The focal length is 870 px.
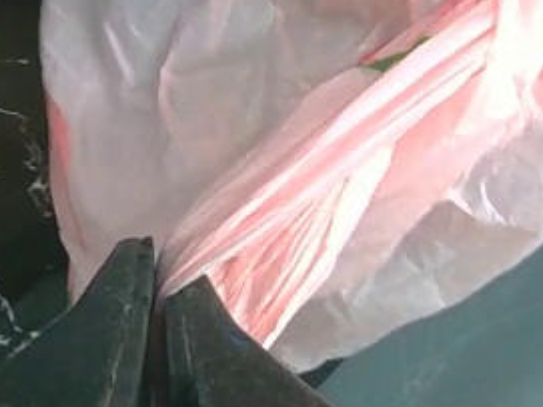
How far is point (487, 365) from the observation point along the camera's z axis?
61.5 cm

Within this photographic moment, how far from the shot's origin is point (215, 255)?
131mm

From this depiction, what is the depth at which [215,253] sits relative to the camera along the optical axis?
131 mm

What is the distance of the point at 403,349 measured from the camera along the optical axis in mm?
538

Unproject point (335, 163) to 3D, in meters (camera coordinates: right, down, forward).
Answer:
(0.010, -0.007, 0.147)

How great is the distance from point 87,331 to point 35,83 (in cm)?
24.2

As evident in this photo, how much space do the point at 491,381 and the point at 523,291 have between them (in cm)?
6.6

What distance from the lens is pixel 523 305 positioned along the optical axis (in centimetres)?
62.6

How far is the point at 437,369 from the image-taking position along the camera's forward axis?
57.0 centimetres

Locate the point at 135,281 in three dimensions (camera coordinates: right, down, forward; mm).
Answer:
(-19, 11, 119)

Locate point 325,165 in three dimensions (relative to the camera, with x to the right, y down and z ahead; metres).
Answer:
(0.009, -0.006, 0.146)

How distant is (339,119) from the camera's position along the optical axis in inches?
5.80

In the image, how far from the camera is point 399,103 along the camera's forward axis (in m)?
0.154

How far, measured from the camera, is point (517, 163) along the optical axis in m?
0.177
